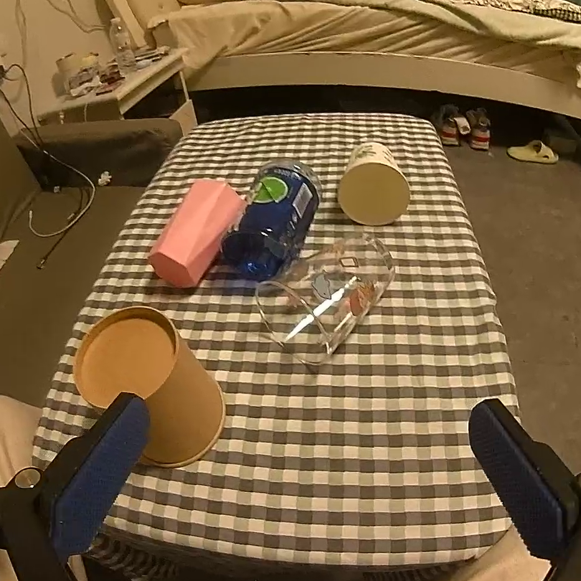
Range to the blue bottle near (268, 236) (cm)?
30.7
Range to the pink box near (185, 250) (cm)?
32.3
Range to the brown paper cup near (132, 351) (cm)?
21.8
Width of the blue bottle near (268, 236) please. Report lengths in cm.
5.8
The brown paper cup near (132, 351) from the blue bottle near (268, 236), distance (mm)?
142
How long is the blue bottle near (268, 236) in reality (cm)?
12.1
